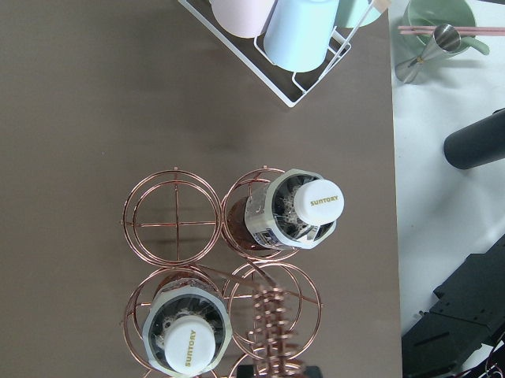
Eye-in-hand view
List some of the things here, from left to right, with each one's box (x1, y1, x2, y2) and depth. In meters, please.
- copper wire bottle rack: [122, 166, 323, 378]; 0.249 m
- white wire rack: [178, 0, 374, 107]; 0.512 m
- pink cup: [211, 0, 276, 38]; 0.406 m
- Suntory bottle: [227, 169, 344, 250]; 0.281 m
- light blue cup: [264, 0, 339, 72]; 0.384 m
- silver metal jigger: [395, 24, 461, 83]; 0.564 m
- pink chopsticks: [398, 25, 505, 36]; 0.615 m
- black cylinder: [443, 109, 505, 169]; 0.575 m

